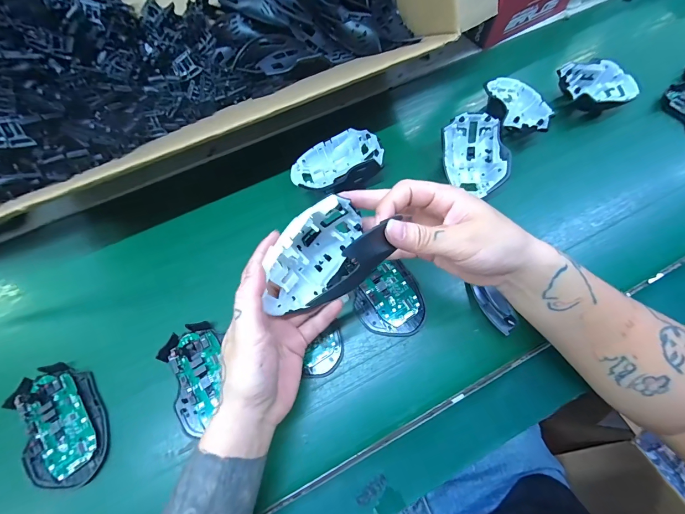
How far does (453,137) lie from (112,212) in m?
0.477

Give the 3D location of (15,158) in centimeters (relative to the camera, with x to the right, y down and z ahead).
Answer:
(-29.8, -9.0, 28.7)

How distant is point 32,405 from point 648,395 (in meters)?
0.551

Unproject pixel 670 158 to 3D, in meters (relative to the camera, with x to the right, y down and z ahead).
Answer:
(0.437, -0.131, 0.419)

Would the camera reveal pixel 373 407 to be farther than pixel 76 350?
No

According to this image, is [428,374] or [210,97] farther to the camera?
[210,97]

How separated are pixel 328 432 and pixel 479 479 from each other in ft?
0.733

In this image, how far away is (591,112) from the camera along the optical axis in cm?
45.3

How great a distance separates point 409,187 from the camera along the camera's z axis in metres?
0.240

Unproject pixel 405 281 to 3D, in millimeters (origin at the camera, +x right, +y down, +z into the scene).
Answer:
(70, 27, 349)

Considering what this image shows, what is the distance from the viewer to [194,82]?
39.7 cm

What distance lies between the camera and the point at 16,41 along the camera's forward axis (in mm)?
312

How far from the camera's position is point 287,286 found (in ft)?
0.916

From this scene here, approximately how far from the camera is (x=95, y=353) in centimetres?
47.4

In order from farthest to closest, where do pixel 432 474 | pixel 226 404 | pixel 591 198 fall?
1. pixel 591 198
2. pixel 432 474
3. pixel 226 404

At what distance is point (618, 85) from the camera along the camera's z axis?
17.45 inches

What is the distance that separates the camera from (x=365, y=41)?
1.362 ft

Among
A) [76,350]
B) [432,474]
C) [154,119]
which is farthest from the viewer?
[76,350]

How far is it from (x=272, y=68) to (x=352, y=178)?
0.178 m

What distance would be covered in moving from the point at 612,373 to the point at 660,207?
0.256 m

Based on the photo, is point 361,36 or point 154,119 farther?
point 361,36

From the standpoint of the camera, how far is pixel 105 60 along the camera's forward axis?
1.142 ft

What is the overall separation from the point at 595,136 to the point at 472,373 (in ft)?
1.278
